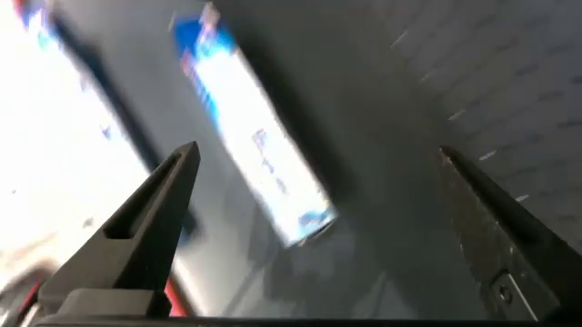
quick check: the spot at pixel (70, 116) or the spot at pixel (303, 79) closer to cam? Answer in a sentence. The spot at pixel (70, 116) is nearer.
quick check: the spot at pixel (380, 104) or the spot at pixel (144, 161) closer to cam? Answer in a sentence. The spot at pixel (144, 161) is nearer.
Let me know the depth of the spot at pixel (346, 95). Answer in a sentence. It's roughly 11.7 inches from the lens.
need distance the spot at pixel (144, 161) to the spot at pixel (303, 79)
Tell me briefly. Straight line: 6.6 inches.
